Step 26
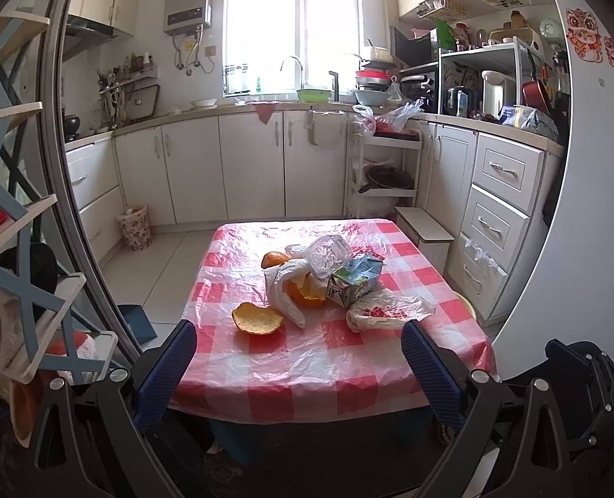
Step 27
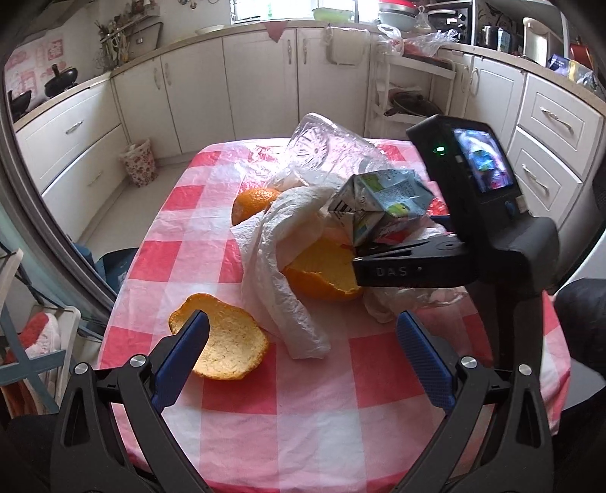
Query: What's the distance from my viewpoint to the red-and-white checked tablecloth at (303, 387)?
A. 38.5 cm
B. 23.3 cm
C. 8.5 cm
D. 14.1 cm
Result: D
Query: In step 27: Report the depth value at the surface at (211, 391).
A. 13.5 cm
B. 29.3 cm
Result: A
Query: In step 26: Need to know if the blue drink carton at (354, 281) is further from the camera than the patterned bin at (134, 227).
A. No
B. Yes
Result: A
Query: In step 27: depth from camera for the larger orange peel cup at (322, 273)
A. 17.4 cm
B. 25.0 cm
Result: A
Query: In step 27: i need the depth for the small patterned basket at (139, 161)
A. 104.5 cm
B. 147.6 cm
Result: A
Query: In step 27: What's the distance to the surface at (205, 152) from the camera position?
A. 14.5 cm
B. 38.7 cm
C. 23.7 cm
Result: B
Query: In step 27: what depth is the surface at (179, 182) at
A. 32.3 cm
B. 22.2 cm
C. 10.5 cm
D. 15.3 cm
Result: A
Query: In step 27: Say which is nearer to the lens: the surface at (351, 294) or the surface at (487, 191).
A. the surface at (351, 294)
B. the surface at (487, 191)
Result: B
